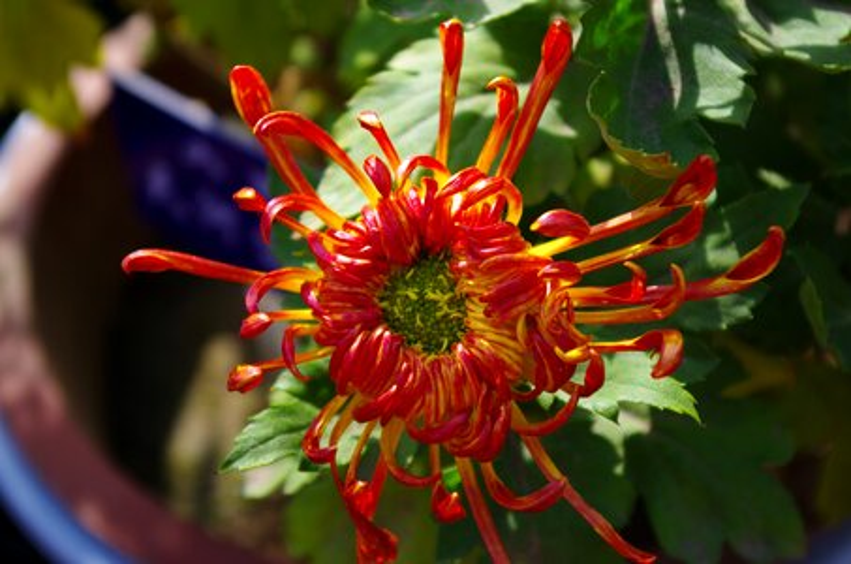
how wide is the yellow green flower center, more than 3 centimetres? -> No.
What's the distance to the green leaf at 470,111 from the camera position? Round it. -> Estimated at 33 centimetres.
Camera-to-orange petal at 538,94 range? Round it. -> Roughly 28 centimetres.
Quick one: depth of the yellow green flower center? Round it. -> 29 centimetres, roughly.
